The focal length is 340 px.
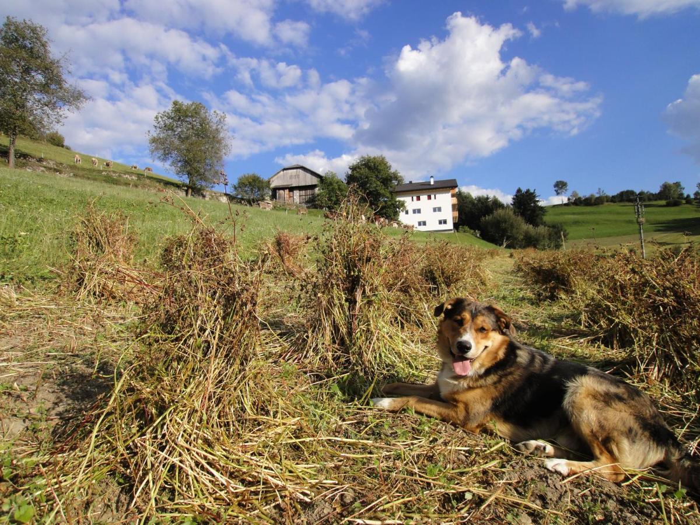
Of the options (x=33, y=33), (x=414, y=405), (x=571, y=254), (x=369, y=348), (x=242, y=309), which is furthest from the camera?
(x=33, y=33)

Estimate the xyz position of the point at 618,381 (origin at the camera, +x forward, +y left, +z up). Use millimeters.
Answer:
(3113, -2470, -1099)

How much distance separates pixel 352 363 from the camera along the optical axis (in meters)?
4.46

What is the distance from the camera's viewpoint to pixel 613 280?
18.4 ft

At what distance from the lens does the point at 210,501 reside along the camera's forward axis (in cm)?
222

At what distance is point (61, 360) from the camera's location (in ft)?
13.3

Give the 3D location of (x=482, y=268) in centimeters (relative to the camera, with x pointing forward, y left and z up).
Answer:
(1157, -455, -21)

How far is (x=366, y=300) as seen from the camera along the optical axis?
4.64 metres

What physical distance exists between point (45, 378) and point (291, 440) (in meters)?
2.88

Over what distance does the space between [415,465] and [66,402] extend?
10.6ft

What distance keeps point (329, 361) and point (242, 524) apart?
2.32 m

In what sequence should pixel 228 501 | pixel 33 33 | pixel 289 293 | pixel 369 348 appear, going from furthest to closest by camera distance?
pixel 33 33
pixel 289 293
pixel 369 348
pixel 228 501

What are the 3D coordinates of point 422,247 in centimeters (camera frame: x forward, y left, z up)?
(954, -203, 44)

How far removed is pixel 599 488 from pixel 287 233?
10.2m

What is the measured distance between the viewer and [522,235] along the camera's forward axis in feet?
186

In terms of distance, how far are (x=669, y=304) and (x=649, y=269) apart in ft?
2.10

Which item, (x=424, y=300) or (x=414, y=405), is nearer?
(x=414, y=405)

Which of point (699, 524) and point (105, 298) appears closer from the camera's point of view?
point (699, 524)

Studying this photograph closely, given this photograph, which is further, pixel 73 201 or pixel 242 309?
pixel 73 201

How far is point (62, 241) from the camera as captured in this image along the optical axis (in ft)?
25.3

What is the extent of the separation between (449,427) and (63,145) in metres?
86.2

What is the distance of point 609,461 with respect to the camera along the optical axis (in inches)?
111

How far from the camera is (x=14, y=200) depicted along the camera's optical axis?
1208 cm
